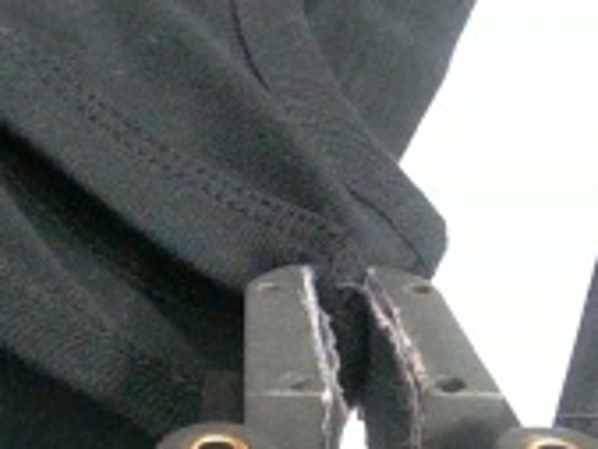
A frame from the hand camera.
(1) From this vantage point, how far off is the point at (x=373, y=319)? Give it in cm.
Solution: About 10 cm
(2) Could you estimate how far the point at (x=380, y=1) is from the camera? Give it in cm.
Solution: About 19 cm
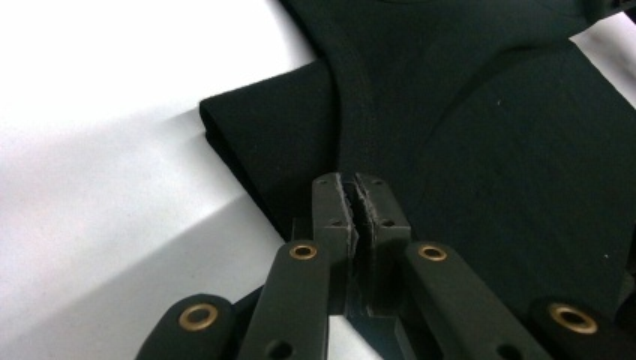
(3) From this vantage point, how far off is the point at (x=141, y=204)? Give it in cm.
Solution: About 11 cm
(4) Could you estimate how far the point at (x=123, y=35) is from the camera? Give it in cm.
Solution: About 13 cm
